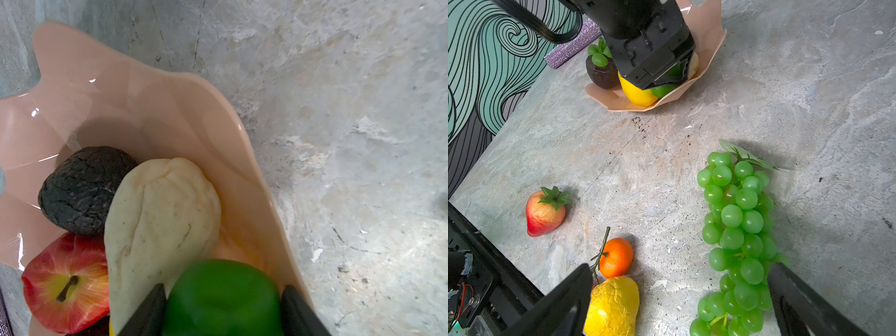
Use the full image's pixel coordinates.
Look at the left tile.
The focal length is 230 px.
Q1. The dark avocado at column 82, row 193 on the left side of the tool?
A1. Yep.

Q2. To point my fingers straight at the dark avocado at column 82, row 193, up or down in my image?
A2. Up.

Q3. Which ways, and how much each, should the gripper shift so its fingertips land on the cream pear at column 160, row 222?
A3. Left 2.8 centimetres / up 1.4 centimetres / forward 2.6 centimetres.

Q4. Is moving up or moving down in the wrist cam view what aims the gripper at the salmon-pink fruit bowl at column 110, row 100?
A4. Up.

Q5. Would a 9 centimetres advance of the TCP along its approach vector fall short of the dark avocado at column 82, row 193?
A5. Nope.

Q6. Lateral offset, tool tip to the red apple at column 67, row 290?
A6. Left 9.7 centimetres.

Q7. What forward distance along the tool axis separates the fingertips from the red apple at column 67, row 290?
A7. 3.8 centimetres.

